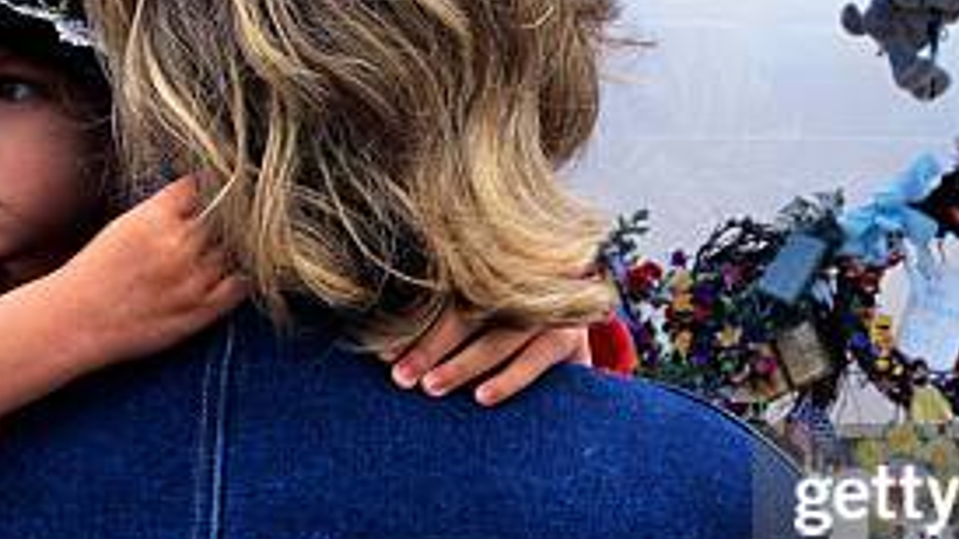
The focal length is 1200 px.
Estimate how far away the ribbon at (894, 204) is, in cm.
244.3
